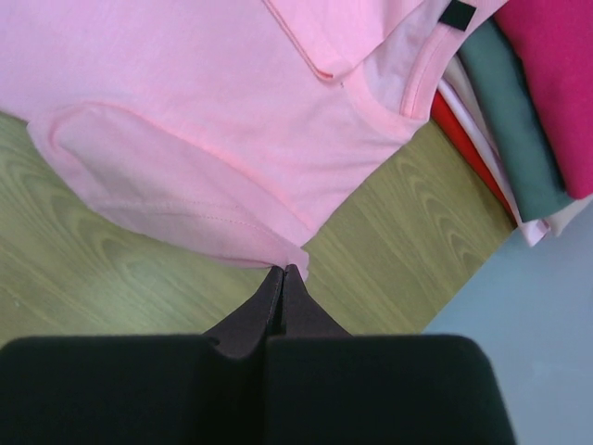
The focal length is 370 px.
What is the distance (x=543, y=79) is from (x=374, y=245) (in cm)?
17.7

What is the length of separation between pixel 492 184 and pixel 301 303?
0.313 m

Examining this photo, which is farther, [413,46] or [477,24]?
[413,46]

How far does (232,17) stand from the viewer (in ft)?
0.810

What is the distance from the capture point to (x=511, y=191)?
0.333 m

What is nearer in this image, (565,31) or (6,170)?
(6,170)

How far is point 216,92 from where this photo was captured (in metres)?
0.254

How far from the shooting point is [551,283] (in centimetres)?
35.1

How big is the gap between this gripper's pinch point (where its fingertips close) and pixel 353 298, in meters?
0.197

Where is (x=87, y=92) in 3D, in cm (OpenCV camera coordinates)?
(-13.3, -8.3, 22.6)

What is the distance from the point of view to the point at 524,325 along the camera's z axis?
33.7 cm

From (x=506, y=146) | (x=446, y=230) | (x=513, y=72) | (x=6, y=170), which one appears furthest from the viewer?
(x=446, y=230)

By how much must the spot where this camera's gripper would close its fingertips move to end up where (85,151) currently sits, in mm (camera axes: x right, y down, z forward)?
(-119, -62, 61)

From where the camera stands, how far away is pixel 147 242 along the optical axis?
0.259 metres

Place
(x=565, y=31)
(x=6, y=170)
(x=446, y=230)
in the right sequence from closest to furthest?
(x=6, y=170)
(x=565, y=31)
(x=446, y=230)

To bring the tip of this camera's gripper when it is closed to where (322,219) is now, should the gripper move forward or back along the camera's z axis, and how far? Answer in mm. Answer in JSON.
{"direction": "forward", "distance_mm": 153}

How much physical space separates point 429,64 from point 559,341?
0.851 feet

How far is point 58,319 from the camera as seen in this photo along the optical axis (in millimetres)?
249

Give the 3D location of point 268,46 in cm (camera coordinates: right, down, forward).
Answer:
(-2.2, -12.7, 25.9)

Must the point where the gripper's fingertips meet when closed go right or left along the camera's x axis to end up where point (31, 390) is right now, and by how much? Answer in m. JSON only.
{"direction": "left", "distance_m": 0.017}

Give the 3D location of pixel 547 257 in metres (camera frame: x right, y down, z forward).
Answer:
(0.256, 0.034, 0.372)

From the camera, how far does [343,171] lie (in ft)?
0.981

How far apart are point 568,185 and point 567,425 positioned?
0.601ft

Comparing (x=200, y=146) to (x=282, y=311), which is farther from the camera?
(x=200, y=146)

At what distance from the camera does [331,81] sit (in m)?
0.279

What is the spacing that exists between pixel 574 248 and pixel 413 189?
0.612 feet

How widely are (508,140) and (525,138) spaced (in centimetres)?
1.3
